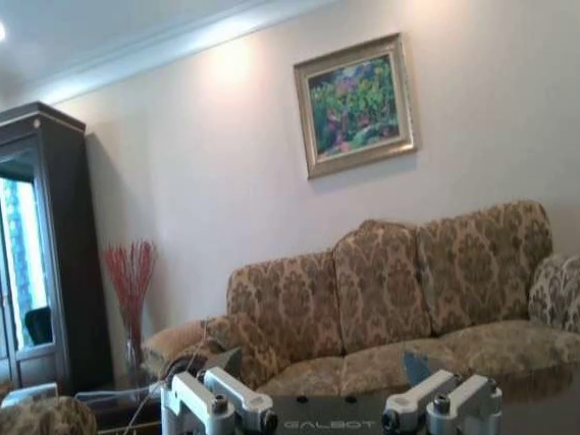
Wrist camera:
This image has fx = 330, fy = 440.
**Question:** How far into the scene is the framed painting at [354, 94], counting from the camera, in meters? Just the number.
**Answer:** 2.430

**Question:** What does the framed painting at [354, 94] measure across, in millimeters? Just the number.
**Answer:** 777

